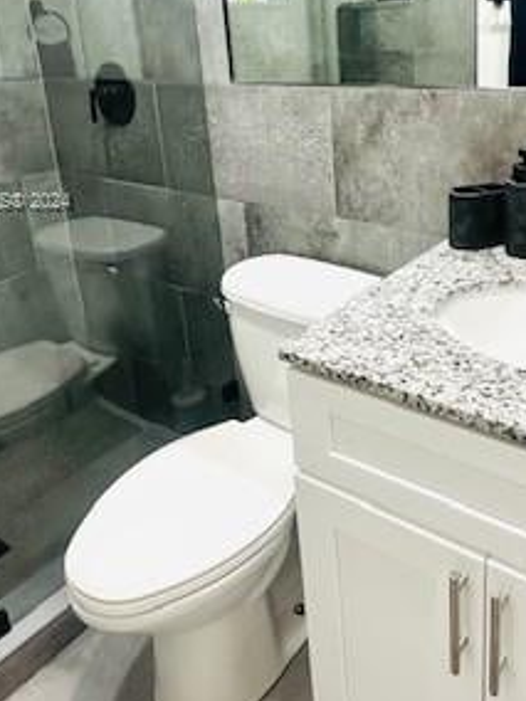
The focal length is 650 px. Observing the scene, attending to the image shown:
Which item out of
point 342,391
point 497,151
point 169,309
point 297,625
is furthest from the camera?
point 169,309

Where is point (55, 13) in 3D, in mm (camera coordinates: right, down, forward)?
(-607, -990, 1862)

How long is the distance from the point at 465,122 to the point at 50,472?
1565 millimetres

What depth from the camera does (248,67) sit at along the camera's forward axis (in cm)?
152

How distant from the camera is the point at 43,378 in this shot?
2116 millimetres

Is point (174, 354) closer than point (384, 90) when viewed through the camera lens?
No

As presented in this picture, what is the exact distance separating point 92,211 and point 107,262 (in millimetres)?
168

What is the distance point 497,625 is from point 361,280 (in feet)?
2.36

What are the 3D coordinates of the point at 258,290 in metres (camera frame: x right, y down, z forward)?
(-0.01, -0.14, 1.44)

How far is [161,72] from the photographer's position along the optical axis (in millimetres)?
1691

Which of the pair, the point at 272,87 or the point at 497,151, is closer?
the point at 497,151

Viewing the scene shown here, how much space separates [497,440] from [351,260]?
0.82 meters

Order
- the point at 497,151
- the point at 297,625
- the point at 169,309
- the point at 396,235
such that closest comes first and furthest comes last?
the point at 497,151 → the point at 396,235 → the point at 297,625 → the point at 169,309

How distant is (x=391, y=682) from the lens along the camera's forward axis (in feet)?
3.62

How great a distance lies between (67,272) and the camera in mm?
2150

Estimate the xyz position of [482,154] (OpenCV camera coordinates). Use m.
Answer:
(0.43, -0.39, 1.19)

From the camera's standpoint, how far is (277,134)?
152cm

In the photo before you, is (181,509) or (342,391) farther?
(181,509)

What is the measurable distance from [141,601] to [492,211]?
2.99ft

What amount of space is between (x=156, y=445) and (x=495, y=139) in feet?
4.91

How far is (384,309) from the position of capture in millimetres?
1027

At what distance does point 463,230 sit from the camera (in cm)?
119

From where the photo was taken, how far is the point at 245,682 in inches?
61.4
